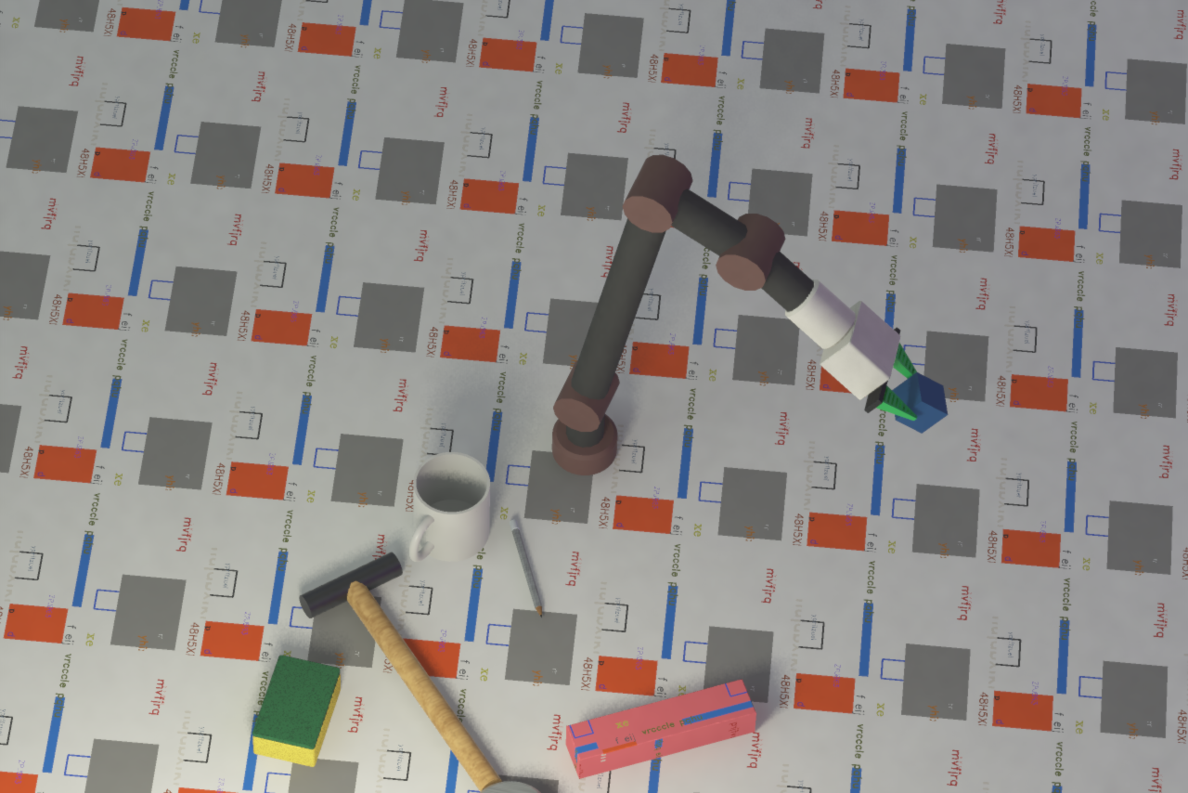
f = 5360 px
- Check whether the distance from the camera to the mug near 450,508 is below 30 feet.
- Yes
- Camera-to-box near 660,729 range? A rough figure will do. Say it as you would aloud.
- Eighteen feet
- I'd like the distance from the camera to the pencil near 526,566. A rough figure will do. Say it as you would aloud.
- Nineteen feet
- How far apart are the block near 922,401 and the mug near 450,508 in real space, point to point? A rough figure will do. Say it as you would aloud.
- Two feet
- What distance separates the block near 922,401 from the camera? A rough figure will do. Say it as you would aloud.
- Eighteen feet
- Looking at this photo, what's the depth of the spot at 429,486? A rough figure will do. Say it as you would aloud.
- Nineteen feet
